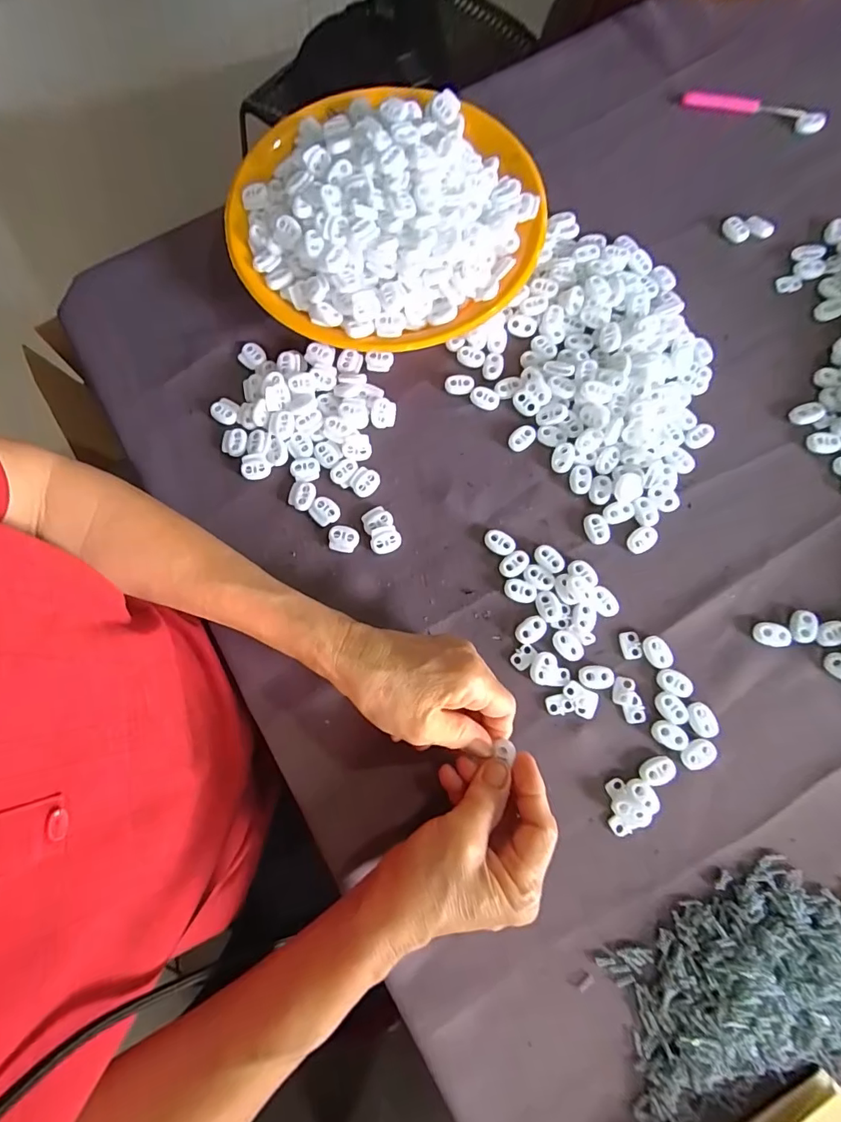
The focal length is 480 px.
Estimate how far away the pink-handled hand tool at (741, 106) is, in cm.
42.6
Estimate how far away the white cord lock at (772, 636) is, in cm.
32.9
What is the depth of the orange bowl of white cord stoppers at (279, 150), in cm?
37.6
